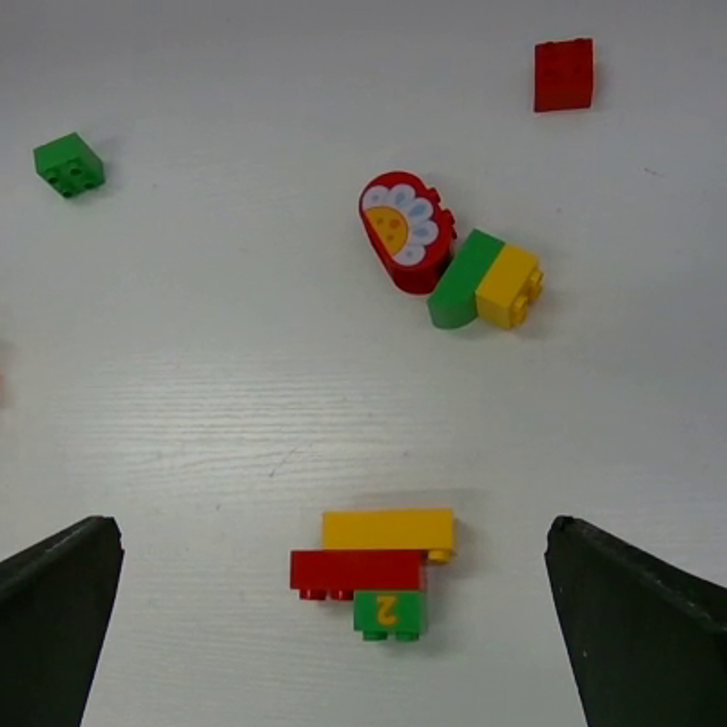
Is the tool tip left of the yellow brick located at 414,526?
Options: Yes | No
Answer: Yes
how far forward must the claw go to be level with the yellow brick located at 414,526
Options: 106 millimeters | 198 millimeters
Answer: 106 millimeters
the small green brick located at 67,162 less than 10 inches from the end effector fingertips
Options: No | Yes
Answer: No
